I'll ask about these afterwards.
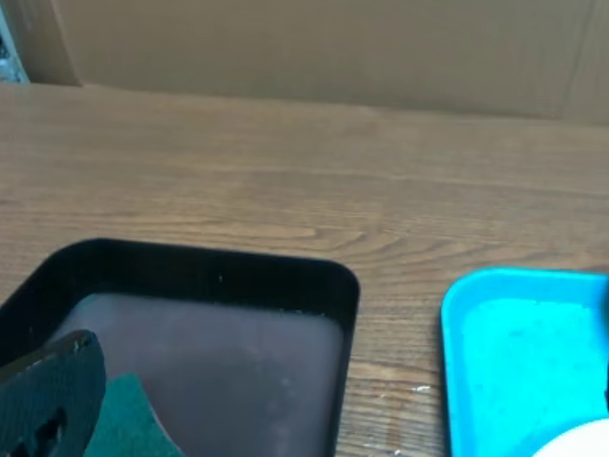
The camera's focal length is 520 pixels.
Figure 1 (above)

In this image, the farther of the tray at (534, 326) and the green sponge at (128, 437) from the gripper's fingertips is the tray.
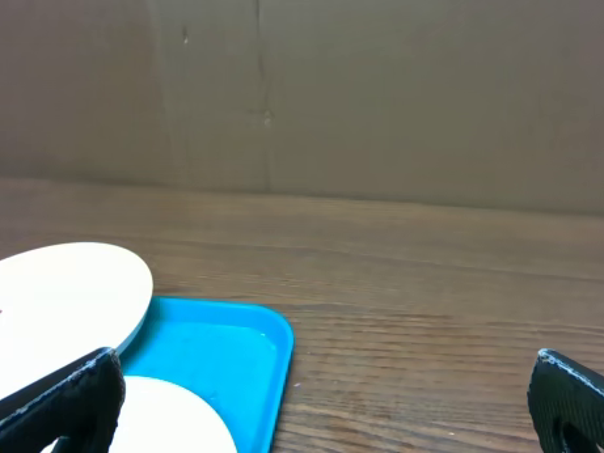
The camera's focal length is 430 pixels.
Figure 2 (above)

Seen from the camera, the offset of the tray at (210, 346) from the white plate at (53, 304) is 150 millimetres to the right, 28 millimetres down and 29 millimetres back.
